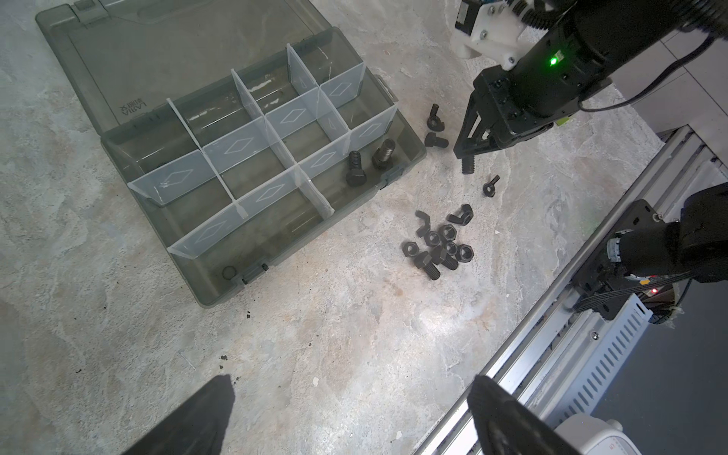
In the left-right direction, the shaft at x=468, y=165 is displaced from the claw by 15.0 cm to the right.
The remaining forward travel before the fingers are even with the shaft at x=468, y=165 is 27.6 cm.
